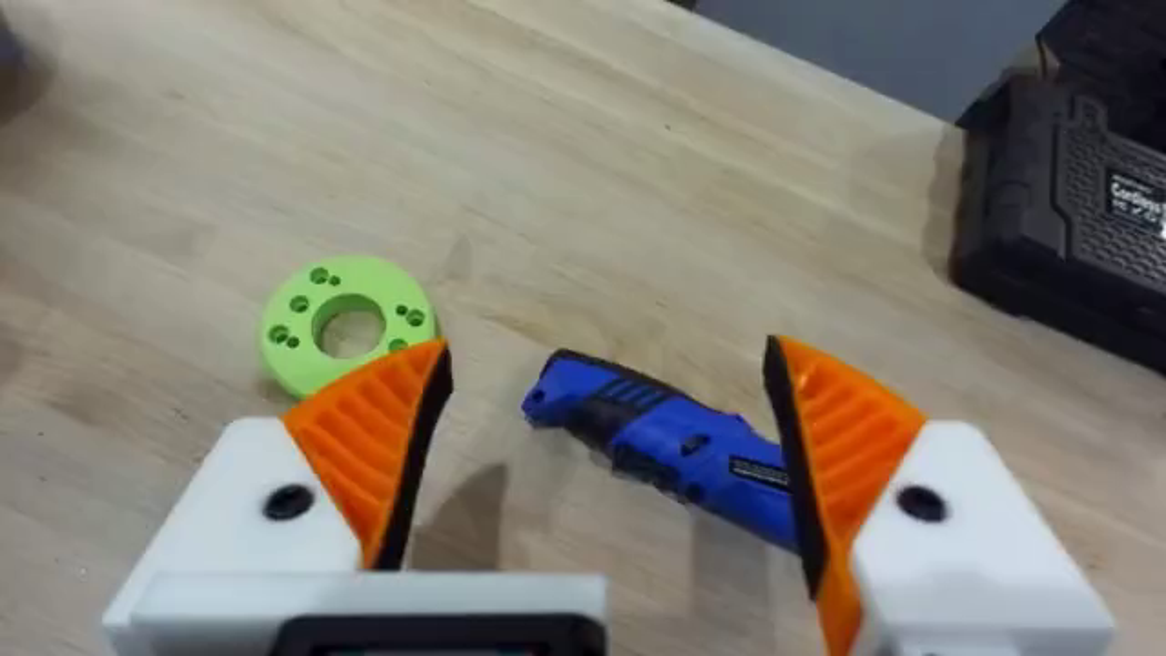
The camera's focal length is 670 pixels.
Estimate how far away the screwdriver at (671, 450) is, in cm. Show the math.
Physical size ≈ 5.3 cm
Endpoints: (654, 488), (694, 400)
Size in the image = √((694 - 654)² + (488 - 400)²) = 97 px
Distance = focal length · physical size / size in the image = 670 · 5.3 / 97 = 36.6 cm
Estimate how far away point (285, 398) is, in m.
0.355
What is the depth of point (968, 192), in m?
0.481
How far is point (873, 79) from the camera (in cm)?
145.9
